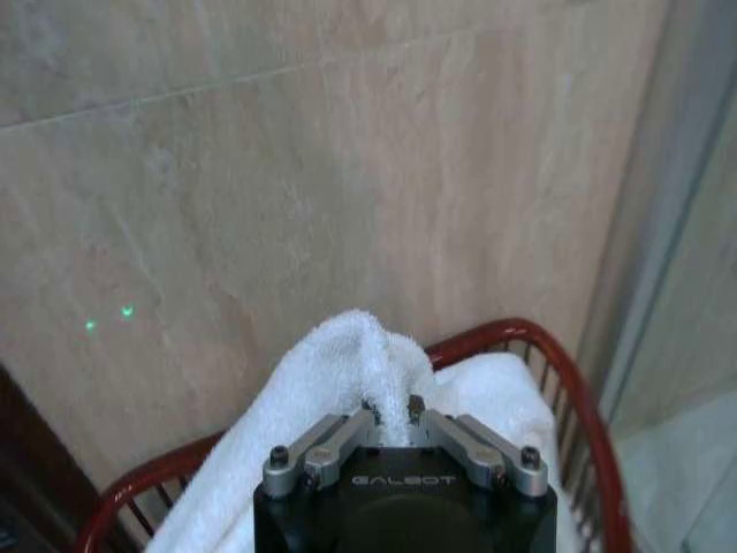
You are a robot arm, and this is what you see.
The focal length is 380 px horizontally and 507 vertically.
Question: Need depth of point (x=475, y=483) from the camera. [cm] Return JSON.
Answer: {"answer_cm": 12.8}

